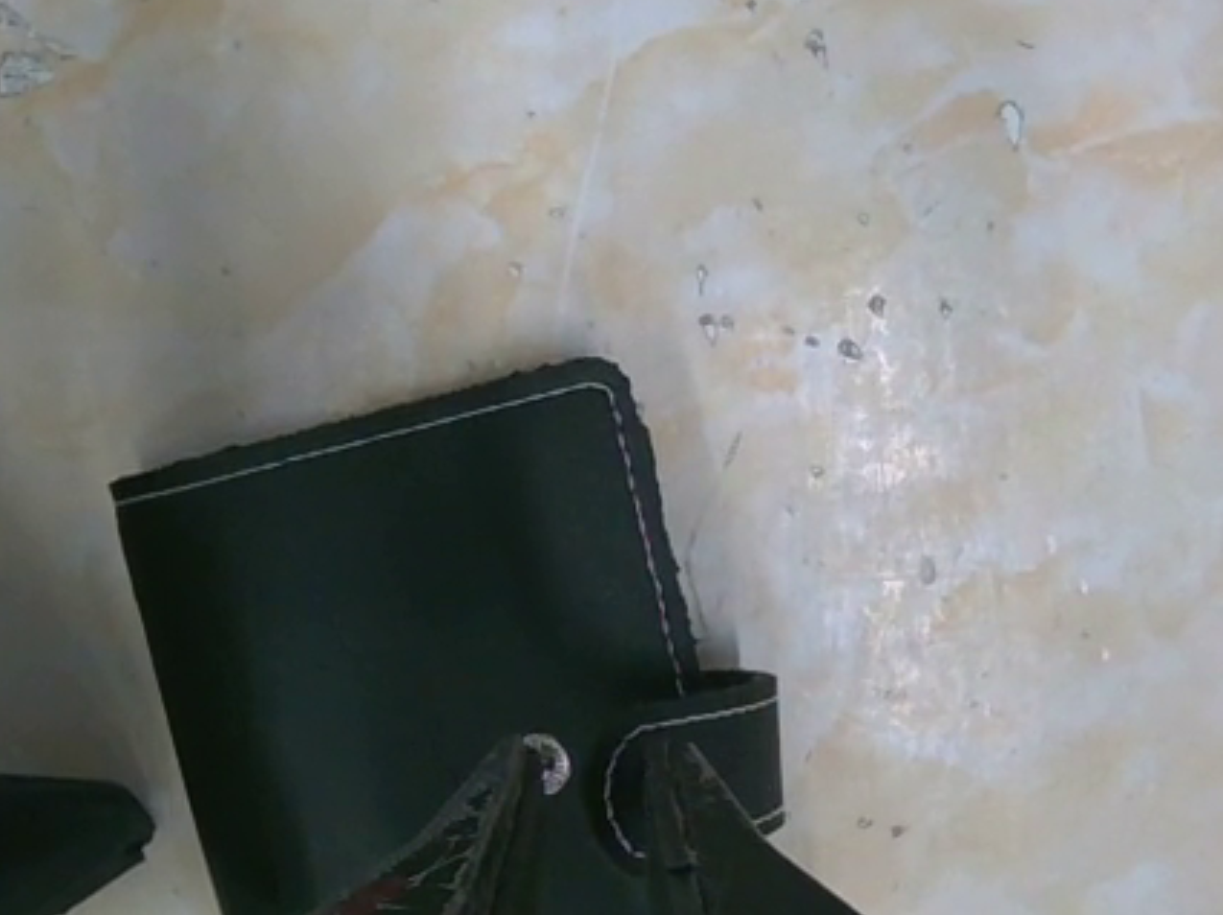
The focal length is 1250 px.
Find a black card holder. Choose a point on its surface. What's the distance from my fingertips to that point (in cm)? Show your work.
Where the fingertips would meet: at (598, 761), depth ≈ 14.9 cm
Black card holder: at (404, 579), depth ≈ 17.5 cm
Forward = object depth − fingertip depth = 17.5 − 14.9 = 2.6 cm
Right of the fingertips ≈ -2.8 cm
Down from the fingertips ≈ -2.2 cm
Total distance = √(forward² + right² + down²) = √(2.6² + (-2.8)² + (-2.2)²) = 4.4 cm
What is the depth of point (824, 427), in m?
0.186
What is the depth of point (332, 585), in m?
0.175
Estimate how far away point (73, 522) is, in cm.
18.3
